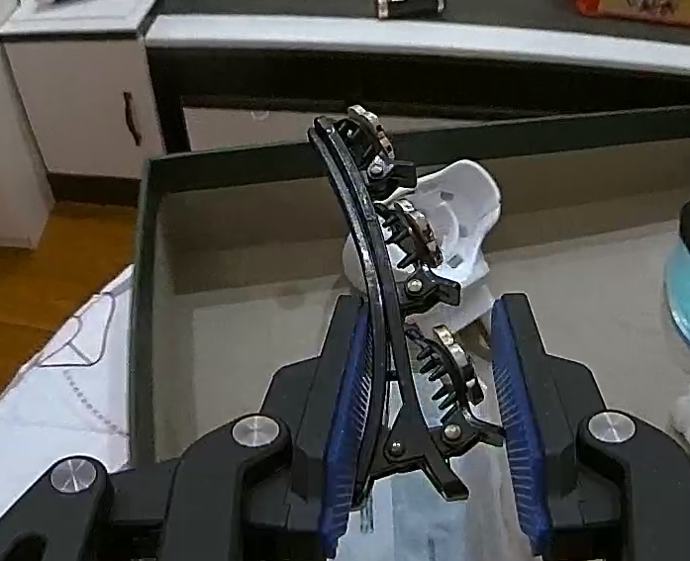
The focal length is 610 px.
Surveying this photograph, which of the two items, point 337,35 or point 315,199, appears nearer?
point 315,199

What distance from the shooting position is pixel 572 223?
0.265 m

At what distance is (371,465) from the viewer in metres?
0.109

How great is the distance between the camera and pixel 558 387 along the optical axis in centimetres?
9.4

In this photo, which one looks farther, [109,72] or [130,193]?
[130,193]

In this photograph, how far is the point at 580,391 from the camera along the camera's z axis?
92mm

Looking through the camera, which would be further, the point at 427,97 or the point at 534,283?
the point at 427,97

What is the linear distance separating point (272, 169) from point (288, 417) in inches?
6.00

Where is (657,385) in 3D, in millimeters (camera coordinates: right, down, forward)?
(121, 46, 218)

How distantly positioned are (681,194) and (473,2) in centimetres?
88.2

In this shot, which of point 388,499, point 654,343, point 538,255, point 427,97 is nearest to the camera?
point 388,499

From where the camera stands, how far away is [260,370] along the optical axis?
8.90 inches

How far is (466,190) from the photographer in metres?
0.215

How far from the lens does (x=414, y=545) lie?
158 mm

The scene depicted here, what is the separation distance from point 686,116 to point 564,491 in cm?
24.0

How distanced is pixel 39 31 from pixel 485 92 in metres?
0.797

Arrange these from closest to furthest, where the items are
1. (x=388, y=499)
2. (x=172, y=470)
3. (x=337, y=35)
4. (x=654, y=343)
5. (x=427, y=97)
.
(x=172, y=470)
(x=388, y=499)
(x=654, y=343)
(x=337, y=35)
(x=427, y=97)

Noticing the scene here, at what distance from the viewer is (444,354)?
0.119m

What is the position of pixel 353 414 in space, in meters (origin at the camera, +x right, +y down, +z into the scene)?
(0.001, 0.021, 0.097)

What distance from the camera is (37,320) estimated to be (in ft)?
3.512

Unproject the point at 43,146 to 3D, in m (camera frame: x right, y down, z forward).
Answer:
(-0.627, -0.242, 1.126)

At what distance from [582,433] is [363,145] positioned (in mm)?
86

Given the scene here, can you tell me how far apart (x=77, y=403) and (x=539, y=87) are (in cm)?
95.7
